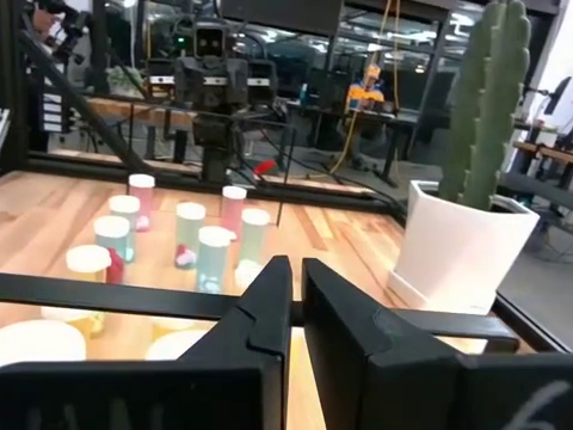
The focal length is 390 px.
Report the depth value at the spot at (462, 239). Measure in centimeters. 42.6cm.
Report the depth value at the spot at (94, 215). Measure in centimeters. 51.0cm.
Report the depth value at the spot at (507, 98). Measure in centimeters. 41.2cm.
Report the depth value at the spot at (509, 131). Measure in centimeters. 42.2cm.
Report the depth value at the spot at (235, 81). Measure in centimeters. 52.9cm.
